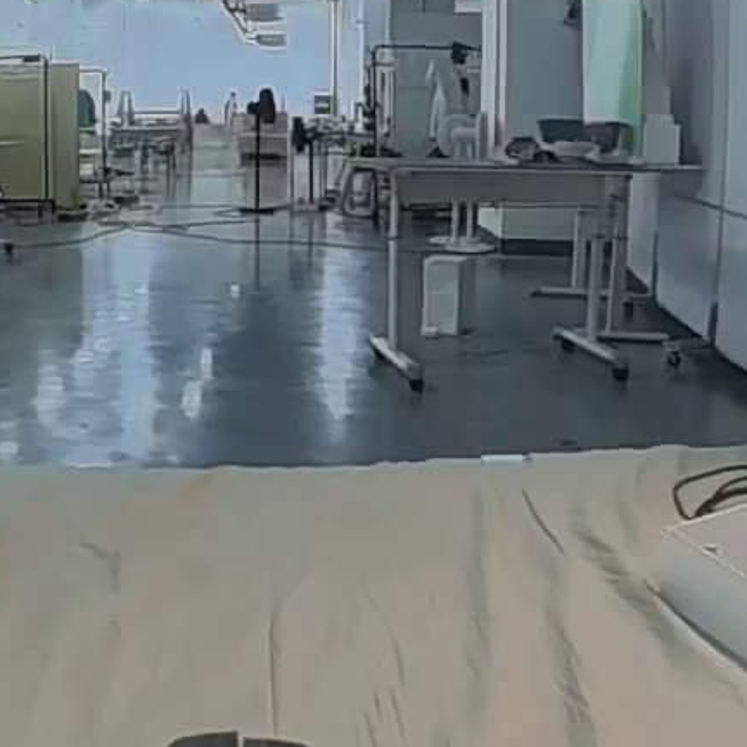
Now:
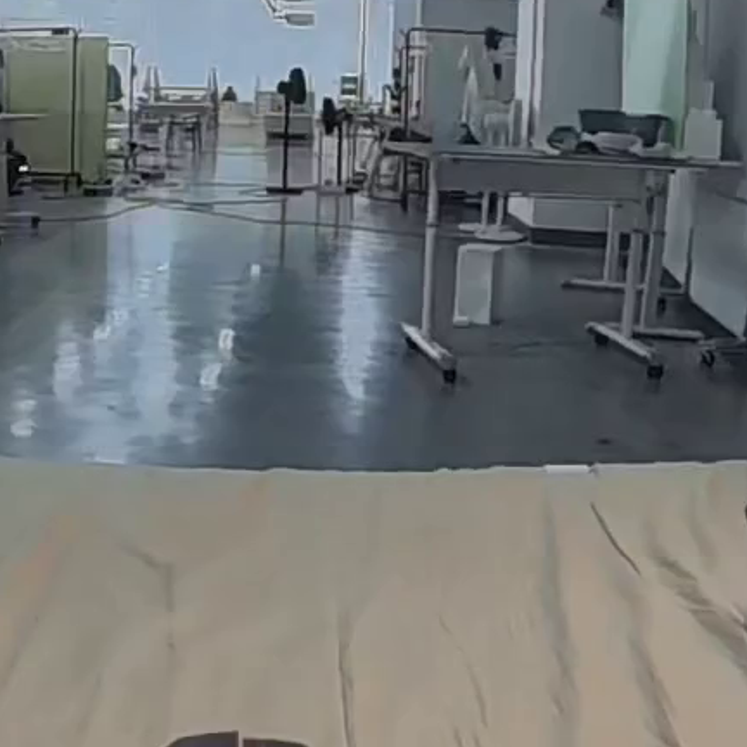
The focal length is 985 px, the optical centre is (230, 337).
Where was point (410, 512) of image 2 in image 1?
[348, 501]
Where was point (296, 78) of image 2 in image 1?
[266, 99]
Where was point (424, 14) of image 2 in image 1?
[392, 31]
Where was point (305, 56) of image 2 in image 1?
[275, 76]
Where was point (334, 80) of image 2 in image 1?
[306, 100]
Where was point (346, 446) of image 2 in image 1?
[320, 455]
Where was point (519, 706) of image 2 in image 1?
[436, 668]
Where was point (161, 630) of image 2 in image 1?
[106, 610]
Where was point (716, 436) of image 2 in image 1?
[680, 434]
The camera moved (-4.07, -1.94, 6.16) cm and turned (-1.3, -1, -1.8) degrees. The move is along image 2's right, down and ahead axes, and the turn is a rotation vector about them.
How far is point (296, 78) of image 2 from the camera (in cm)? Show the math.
Same point in image 1: (266, 99)
Lens distortion: small
With the camera's turn undone = (266, 99) rotated by (1.3, 1, 1.8) degrees = (291, 77)
Disparity in x = 291 - 296 = -5 px, too small to triangulate
Depth by eye: about 689.5 cm
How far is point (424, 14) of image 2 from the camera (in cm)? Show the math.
Same point in image 1: (392, 31)
Lens distortion: too large to triangulate
Depth by eye: about 697.0 cm
